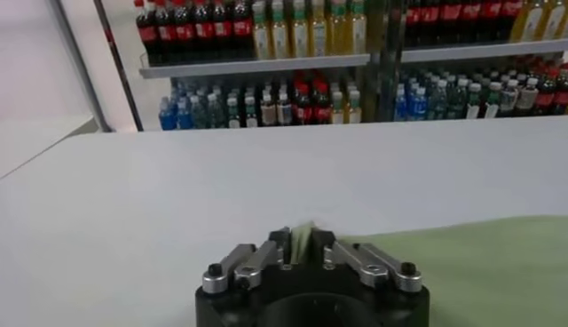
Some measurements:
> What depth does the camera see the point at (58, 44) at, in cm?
Maybe 159.6 centimeters.
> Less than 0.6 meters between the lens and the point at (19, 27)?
No
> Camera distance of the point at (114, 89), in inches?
About 71.9 inches from the camera.
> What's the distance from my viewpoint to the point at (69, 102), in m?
Somewhere near 1.777 meters.
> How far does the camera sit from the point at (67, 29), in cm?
The camera is 159.0 centimeters from the point at (67, 29).
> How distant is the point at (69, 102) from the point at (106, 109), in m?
About 0.200 meters apart.
